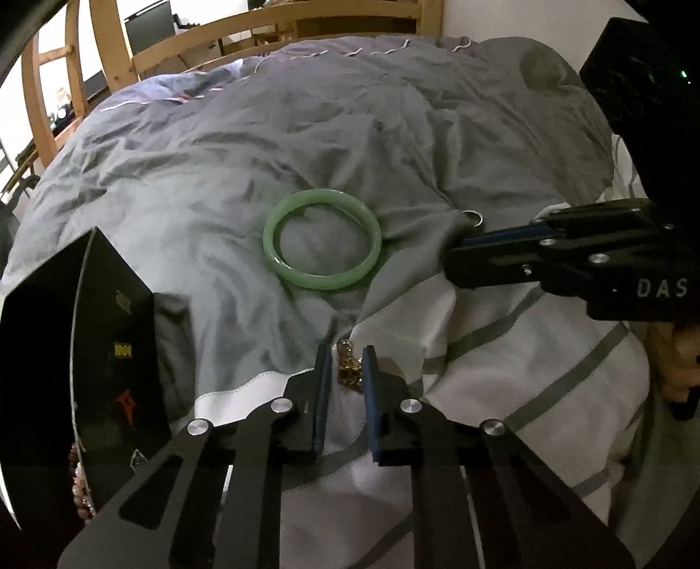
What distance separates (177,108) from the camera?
0.968ft

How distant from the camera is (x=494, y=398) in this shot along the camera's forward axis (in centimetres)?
10.8

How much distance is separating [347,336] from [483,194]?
143mm

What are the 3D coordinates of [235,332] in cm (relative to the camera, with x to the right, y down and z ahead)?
(-5.7, 2.1, 12.8)

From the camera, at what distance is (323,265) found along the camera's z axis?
0.514 ft

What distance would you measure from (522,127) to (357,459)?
1.210 feet

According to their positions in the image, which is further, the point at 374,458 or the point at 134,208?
the point at 134,208

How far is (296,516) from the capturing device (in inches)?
2.92

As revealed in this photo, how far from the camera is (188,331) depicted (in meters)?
0.132

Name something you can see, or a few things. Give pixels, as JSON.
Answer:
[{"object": "limp gold chain", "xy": [349, 367]}]

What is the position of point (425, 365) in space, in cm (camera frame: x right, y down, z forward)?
(3.7, 3.5, 12.2)

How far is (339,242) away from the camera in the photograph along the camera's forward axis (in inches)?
6.52

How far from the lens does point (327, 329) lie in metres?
0.133

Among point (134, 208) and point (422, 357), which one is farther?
point (134, 208)

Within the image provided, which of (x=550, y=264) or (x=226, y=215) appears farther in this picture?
(x=226, y=215)

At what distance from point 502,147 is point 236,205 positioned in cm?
24.8

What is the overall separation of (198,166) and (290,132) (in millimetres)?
93

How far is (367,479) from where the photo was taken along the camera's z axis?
8.4 centimetres
